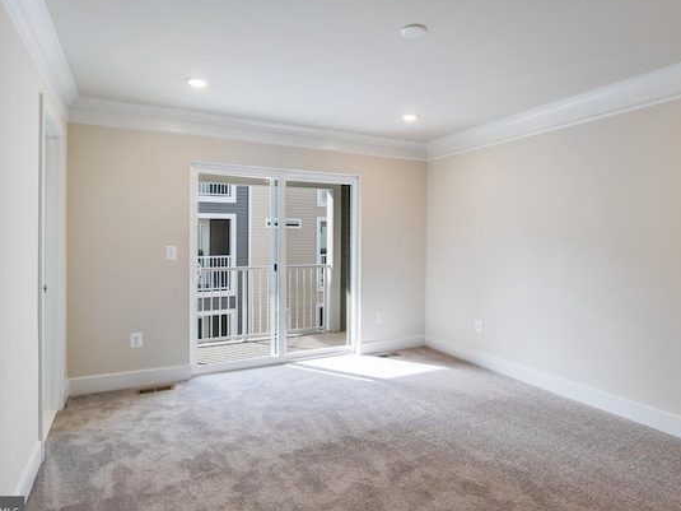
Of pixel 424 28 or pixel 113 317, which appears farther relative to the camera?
pixel 113 317

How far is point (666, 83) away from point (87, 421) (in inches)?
186

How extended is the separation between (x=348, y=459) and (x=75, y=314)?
2627 millimetres

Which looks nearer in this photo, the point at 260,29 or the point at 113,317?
the point at 260,29

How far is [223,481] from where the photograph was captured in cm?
238

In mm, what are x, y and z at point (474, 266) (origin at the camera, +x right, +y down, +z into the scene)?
(1450, 124, 4622)

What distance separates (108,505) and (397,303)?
11.8 feet

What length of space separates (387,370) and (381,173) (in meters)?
2.23

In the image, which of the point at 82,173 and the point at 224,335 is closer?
the point at 82,173

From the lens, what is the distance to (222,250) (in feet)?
21.5

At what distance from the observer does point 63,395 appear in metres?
3.39

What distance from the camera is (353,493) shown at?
226 cm

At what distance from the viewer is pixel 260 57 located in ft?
9.15

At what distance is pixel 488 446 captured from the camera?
2768 mm

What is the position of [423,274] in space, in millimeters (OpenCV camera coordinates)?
(1035, 238, 5329)

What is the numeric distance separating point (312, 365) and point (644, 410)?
2910mm

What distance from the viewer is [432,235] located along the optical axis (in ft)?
17.2

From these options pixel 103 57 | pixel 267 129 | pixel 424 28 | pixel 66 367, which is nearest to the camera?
pixel 424 28

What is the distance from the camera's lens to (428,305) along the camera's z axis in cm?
531

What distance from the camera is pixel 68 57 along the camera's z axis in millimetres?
2805

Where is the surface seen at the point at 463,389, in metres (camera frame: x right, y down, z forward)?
(1.11, 1.20, 3.82)

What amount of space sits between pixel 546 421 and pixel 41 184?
12.2ft

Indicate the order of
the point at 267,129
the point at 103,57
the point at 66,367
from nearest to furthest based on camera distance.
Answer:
the point at 103,57
the point at 66,367
the point at 267,129
